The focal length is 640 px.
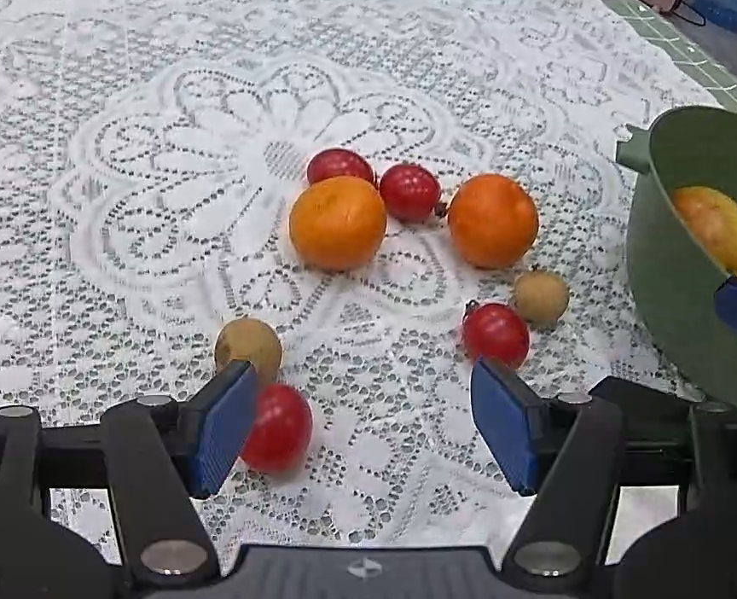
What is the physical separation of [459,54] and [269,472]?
0.385 meters

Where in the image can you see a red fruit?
(279, 426)

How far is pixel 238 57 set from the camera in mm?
419

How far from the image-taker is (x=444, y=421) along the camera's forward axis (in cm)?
26.2

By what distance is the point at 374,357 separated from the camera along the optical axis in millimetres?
277

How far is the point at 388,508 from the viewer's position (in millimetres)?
232

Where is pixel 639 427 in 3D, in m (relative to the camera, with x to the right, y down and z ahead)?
(0.045, 0.022, 0.100)

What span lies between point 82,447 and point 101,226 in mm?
229

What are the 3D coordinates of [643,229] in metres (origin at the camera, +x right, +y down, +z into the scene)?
(0.130, -0.030, 0.280)

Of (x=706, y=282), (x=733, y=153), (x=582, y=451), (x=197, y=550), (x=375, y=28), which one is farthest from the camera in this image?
(x=375, y=28)

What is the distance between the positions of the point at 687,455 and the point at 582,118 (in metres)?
0.410

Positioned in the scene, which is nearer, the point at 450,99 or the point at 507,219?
the point at 507,219

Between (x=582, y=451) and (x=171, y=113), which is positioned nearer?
(x=582, y=451)

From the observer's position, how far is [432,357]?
282 mm

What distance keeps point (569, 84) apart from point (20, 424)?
0.495 metres

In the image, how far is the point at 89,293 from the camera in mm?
268

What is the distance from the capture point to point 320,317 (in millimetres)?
285

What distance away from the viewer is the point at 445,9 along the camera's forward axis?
54.4cm

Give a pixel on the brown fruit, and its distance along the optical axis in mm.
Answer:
(246, 345), 242 mm
